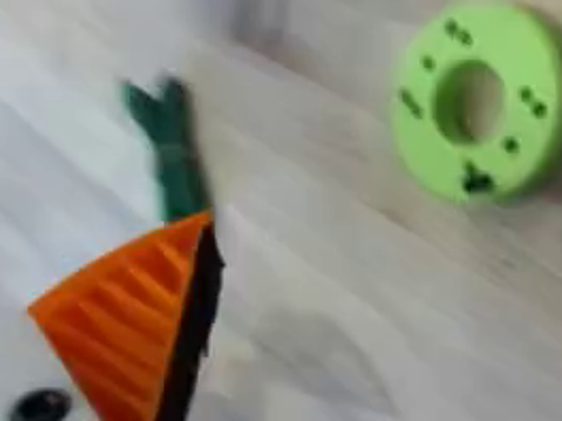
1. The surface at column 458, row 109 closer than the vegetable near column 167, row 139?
yes
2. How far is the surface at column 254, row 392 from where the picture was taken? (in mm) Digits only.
460
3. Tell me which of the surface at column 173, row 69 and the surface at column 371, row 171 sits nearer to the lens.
surface at column 371, row 171
